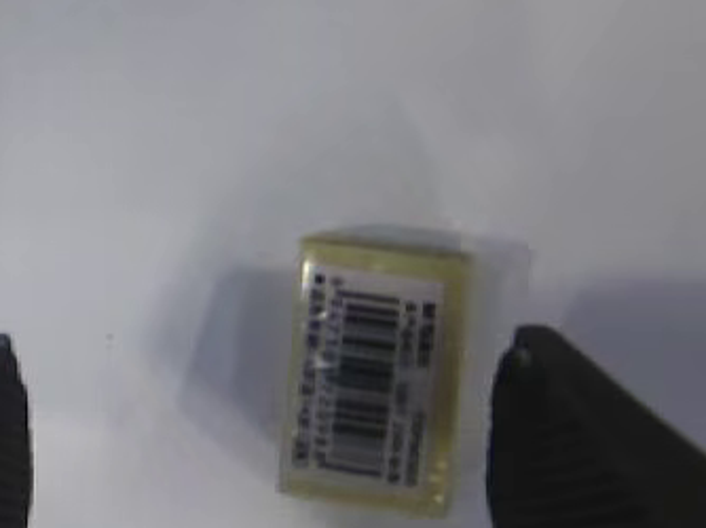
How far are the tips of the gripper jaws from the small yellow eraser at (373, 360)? about 1.4 cm
